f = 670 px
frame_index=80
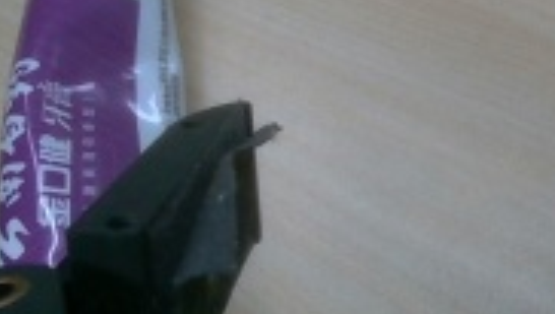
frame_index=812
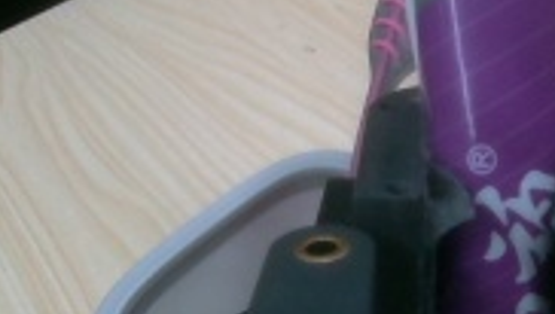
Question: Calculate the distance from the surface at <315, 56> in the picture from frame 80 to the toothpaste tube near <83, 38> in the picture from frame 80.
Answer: Around 5.5 centimetres

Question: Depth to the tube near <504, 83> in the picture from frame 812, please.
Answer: Around 7.5 centimetres

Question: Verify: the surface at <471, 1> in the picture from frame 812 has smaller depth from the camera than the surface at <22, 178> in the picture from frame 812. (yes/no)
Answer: Yes

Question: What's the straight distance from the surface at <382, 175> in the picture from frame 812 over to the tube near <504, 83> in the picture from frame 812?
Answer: Around 1.8 centimetres

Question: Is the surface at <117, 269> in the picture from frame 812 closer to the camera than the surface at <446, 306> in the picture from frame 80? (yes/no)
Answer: No

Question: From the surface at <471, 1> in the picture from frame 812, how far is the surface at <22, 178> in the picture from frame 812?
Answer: Around 33.4 centimetres

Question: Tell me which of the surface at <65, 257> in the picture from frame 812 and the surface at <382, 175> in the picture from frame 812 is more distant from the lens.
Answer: The surface at <65, 257> in the picture from frame 812

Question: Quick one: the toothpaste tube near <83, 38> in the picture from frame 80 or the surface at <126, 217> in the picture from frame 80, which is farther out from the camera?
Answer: The toothpaste tube near <83, 38> in the picture from frame 80

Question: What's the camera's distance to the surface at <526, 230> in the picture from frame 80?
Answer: Around 13.7 centimetres

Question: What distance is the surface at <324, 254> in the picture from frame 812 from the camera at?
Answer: Around 7.1 centimetres

